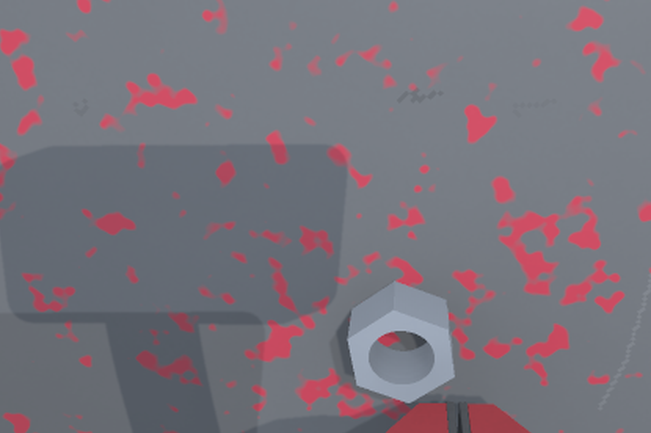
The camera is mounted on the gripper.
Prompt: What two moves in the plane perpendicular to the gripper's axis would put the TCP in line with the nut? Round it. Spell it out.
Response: left by one centimetre; up by one centimetre

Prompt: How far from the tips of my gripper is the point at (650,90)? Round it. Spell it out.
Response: six centimetres

